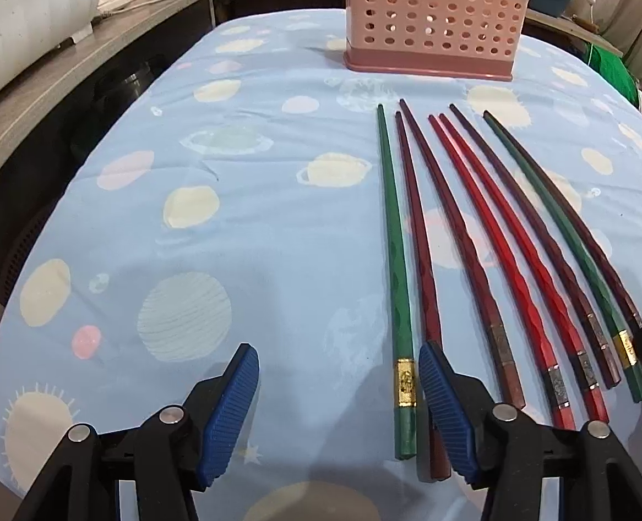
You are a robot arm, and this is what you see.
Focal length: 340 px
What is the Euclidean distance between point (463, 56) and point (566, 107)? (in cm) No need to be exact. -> 12 cm
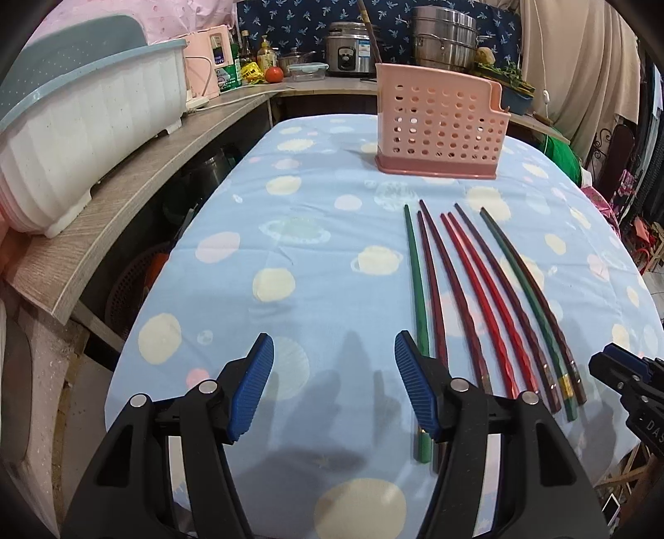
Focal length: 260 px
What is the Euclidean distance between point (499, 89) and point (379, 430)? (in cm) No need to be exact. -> 43 cm
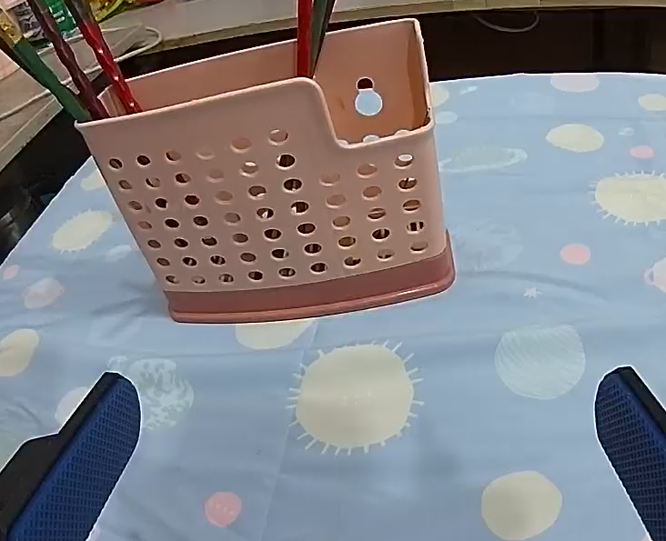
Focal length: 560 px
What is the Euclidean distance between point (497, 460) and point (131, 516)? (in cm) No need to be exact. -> 18 cm
